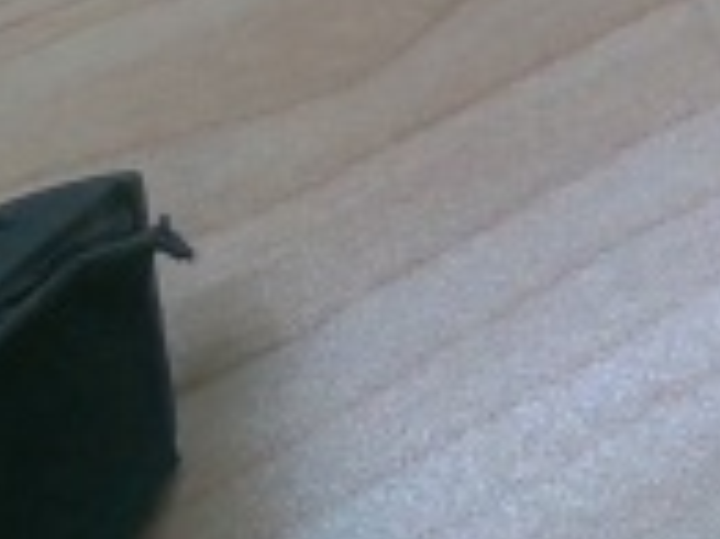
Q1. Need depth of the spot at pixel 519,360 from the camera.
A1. 4.0 in

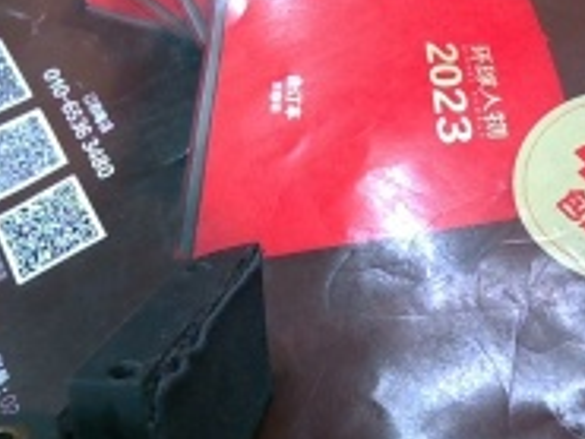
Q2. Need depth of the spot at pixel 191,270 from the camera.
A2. 3.4 in

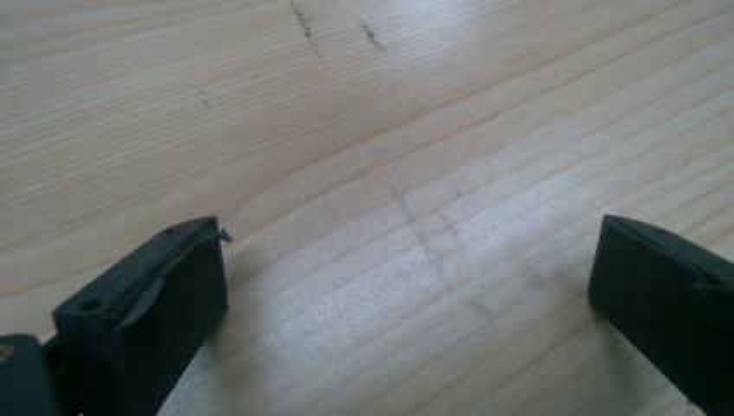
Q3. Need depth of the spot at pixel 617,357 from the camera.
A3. 3.6 in

